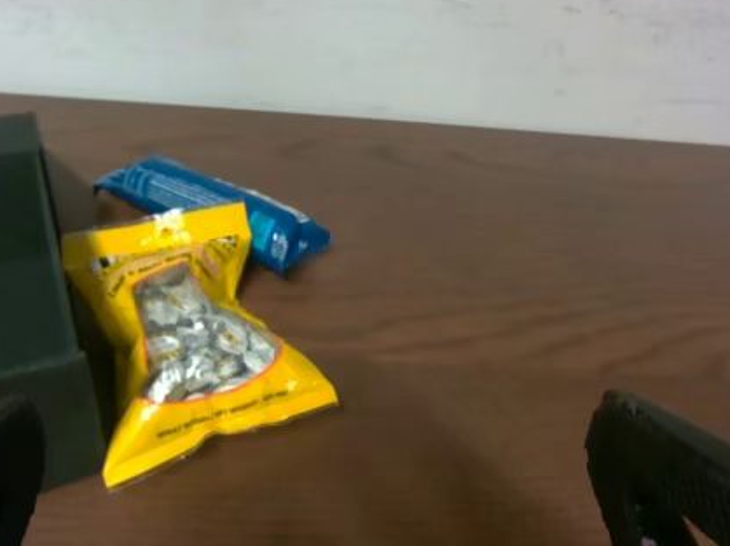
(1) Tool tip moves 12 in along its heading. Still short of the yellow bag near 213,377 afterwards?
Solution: Nope
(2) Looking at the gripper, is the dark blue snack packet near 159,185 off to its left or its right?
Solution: Left
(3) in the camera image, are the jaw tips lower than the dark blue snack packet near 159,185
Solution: Yep
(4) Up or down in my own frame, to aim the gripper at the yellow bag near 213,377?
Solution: Down
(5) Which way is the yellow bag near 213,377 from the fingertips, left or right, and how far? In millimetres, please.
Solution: Left: 47 mm
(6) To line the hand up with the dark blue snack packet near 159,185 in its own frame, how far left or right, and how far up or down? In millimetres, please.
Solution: Left: 110 mm / down: 69 mm
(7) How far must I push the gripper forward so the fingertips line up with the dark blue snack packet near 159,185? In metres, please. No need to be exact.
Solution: Approximately 0.31 m
